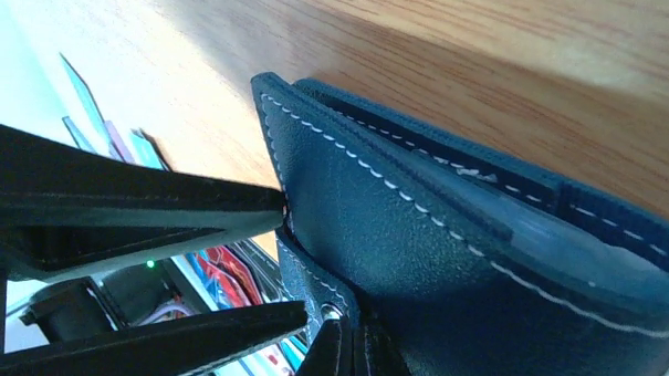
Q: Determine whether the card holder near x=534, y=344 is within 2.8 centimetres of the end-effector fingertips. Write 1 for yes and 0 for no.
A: 0
